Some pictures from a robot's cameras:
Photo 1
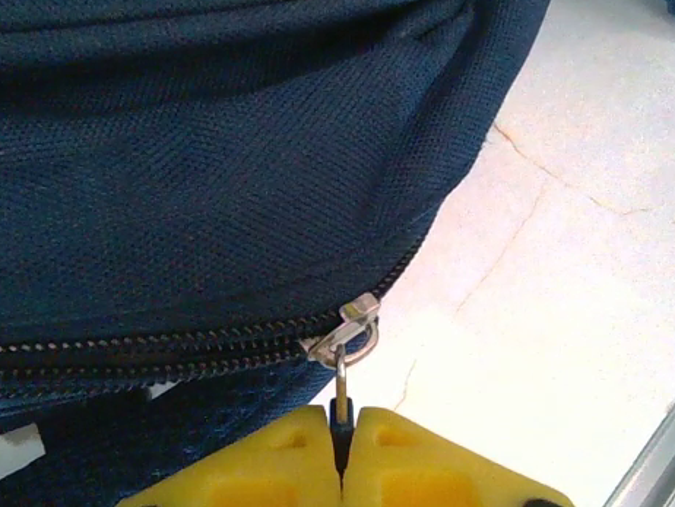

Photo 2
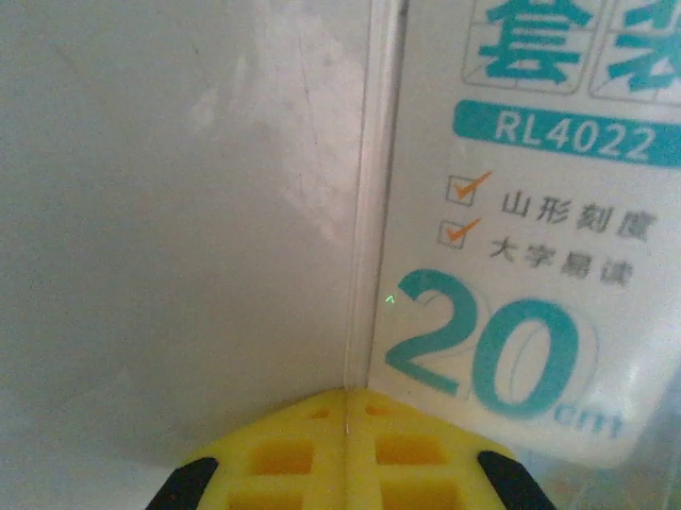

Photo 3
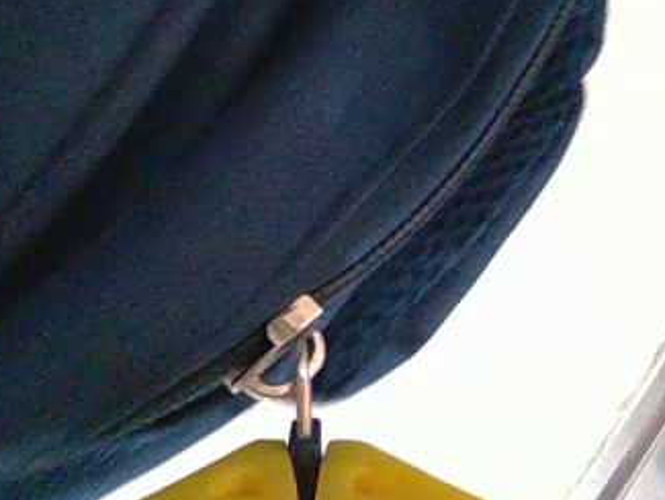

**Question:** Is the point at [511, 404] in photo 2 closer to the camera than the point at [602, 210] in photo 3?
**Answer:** yes

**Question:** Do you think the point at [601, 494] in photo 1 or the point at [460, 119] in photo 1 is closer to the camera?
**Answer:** the point at [460, 119] in photo 1

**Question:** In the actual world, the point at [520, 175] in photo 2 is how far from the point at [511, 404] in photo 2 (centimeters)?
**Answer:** 4.0 centimetres

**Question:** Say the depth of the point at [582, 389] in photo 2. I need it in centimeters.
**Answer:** 6.9 centimetres

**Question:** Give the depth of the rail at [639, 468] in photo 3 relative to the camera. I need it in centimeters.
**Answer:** 25.4 centimetres

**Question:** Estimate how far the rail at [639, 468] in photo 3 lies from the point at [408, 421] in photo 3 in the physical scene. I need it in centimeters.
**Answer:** 9.6 centimetres

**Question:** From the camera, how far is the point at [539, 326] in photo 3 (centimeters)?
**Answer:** 22.1 centimetres

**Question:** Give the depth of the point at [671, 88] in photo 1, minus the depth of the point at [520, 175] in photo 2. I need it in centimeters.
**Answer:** 17.1 centimetres

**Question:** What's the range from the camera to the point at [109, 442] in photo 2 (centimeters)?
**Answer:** 7.0 centimetres

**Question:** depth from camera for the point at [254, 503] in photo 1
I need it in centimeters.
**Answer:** 7.3 centimetres

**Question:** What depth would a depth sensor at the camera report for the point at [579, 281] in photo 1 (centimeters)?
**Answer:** 20.3 centimetres

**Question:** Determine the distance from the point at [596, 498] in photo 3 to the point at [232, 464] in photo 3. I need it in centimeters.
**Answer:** 18.6 centimetres

